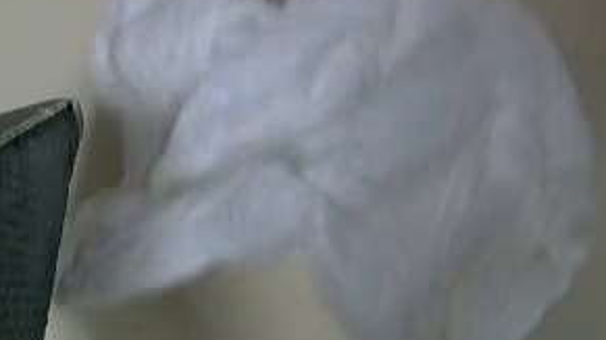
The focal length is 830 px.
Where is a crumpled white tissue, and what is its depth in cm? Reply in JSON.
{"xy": [348, 147], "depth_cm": 10.6}
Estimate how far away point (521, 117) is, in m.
0.106
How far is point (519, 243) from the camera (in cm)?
10.2
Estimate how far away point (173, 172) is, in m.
0.112
